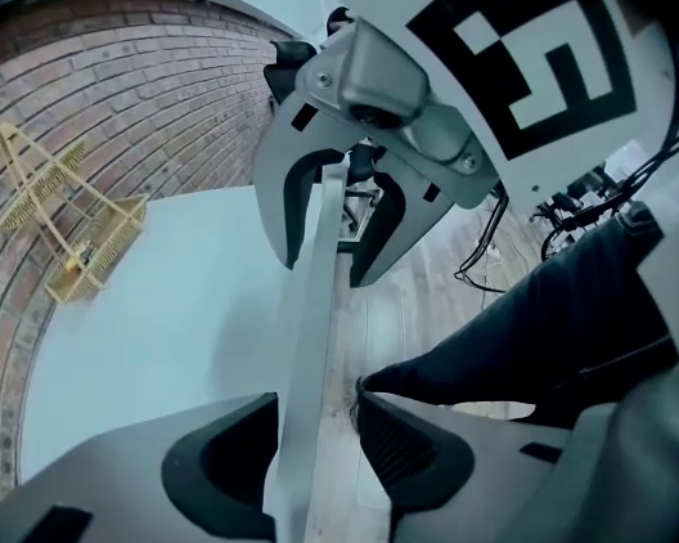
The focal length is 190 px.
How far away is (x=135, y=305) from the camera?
19.2 centimetres

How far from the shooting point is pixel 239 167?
104.4 cm

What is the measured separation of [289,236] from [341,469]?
93.8 cm

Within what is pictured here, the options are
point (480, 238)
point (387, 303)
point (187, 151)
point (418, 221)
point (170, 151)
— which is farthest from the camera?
point (480, 238)

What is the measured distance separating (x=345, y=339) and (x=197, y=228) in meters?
0.816

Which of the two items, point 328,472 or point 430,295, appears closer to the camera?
point 328,472

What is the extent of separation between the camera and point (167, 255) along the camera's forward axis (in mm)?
246

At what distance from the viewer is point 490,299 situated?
1121 mm

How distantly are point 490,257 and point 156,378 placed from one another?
1.833 m

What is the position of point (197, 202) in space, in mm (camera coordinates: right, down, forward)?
(-280, -149, 329)

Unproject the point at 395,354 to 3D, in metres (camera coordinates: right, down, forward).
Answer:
(0.283, 0.401, 0.894)

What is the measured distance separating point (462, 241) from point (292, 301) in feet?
5.247

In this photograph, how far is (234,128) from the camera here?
0.919 metres

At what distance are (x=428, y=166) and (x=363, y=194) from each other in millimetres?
1582

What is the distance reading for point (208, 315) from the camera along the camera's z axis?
19.5 cm

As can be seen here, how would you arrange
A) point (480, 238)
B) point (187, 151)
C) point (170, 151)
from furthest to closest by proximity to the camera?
point (480, 238) → point (187, 151) → point (170, 151)

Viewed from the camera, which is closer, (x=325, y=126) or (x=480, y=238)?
(x=325, y=126)

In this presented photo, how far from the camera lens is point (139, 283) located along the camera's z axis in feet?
0.696

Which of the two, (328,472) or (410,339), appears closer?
(328,472)

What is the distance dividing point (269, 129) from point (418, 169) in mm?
73

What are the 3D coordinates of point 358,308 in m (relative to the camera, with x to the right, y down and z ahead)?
(0.102, 0.196, 1.037)

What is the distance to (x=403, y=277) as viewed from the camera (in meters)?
1.179

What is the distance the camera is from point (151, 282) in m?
0.216
